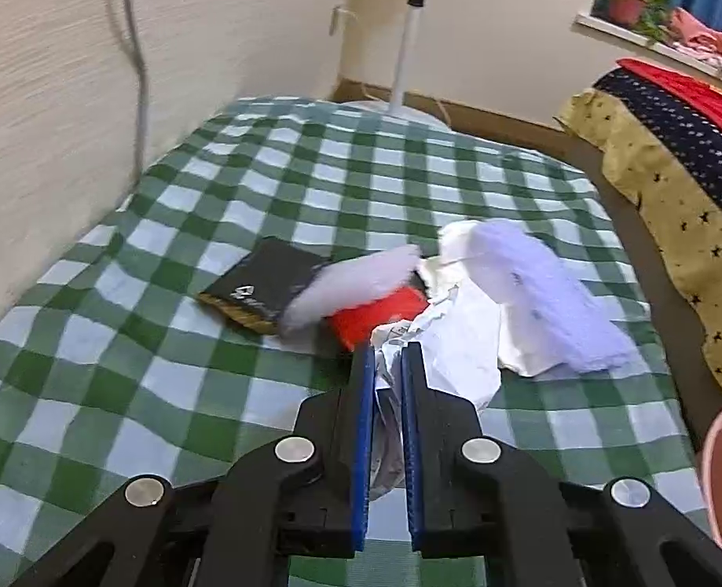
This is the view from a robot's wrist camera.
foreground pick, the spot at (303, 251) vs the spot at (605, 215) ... the spot at (303, 251)
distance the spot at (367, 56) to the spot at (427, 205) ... 46.9 in
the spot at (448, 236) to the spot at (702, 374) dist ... 18.1 in
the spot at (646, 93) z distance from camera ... 31.4 in
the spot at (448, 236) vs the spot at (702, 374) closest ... the spot at (448, 236)
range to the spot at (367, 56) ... 56.6 in
